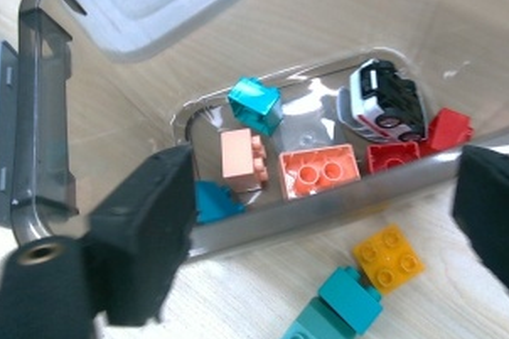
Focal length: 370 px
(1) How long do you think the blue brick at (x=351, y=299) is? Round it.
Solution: About 3cm
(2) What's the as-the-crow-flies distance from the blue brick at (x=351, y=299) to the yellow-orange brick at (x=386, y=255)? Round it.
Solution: About 4cm
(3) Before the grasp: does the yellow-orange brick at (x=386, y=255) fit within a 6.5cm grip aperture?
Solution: Yes
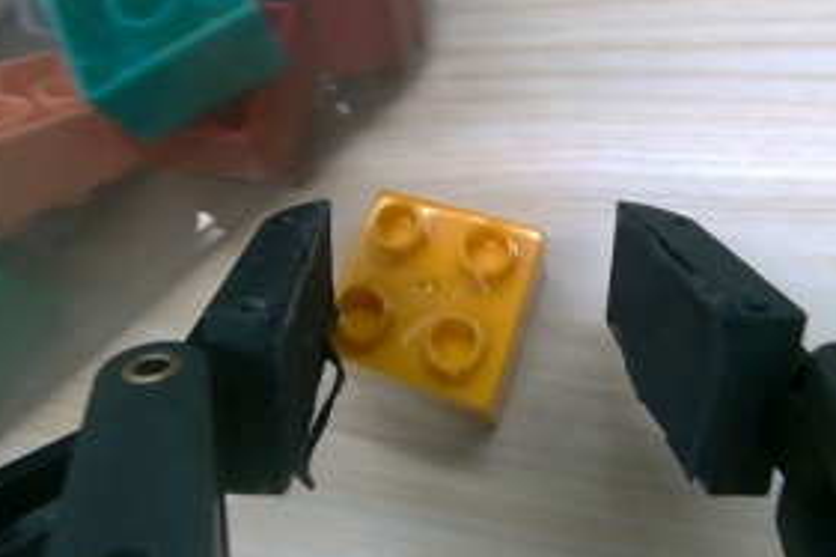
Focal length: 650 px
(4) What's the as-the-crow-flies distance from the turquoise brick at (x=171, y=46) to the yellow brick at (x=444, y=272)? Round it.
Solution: About 6cm
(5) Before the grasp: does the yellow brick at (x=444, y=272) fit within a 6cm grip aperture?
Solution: Yes
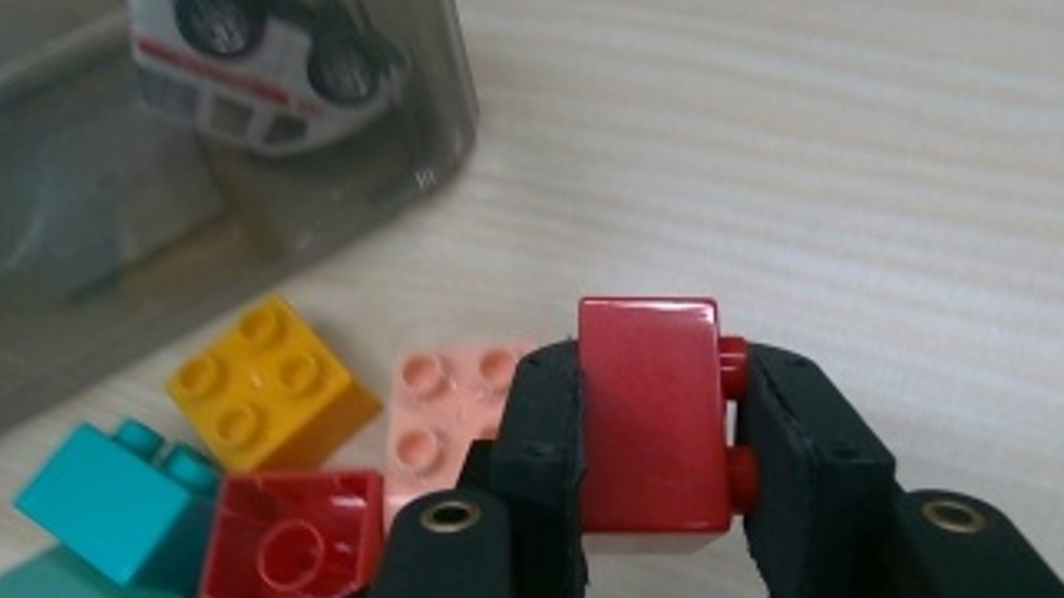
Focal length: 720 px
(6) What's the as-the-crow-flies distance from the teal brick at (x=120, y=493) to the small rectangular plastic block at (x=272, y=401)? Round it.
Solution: About 3cm
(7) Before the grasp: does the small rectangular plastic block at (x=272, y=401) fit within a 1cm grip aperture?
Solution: No
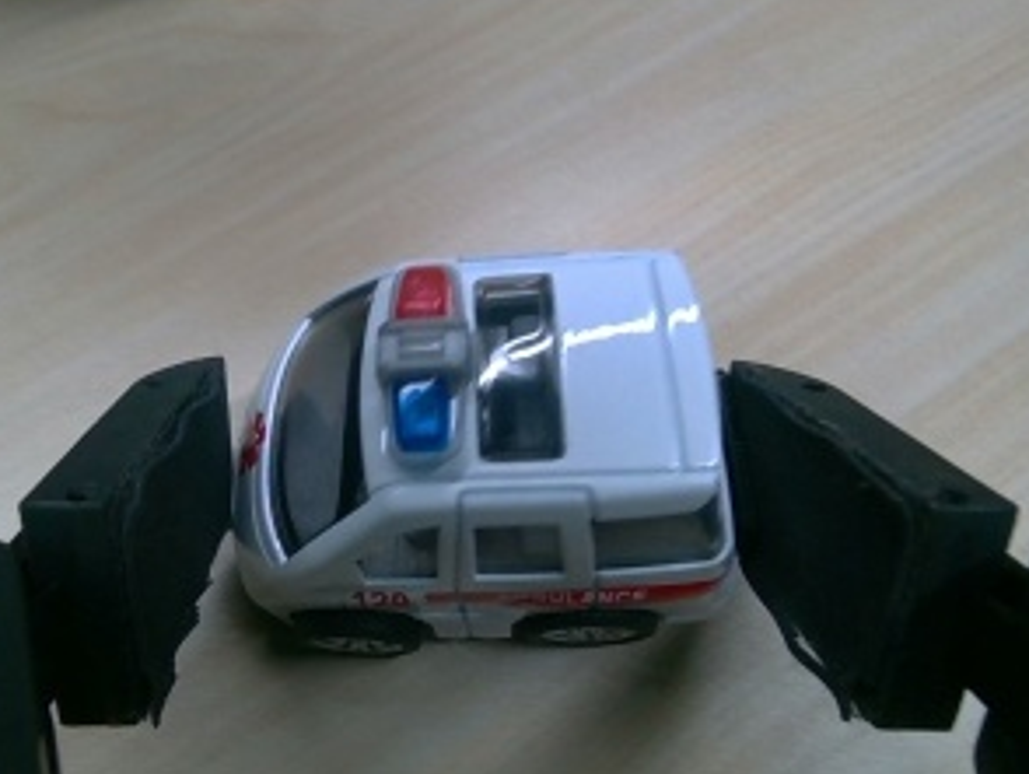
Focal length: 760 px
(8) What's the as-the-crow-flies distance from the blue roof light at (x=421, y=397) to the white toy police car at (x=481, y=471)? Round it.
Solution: About 1cm
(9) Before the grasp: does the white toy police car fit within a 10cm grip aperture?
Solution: Yes
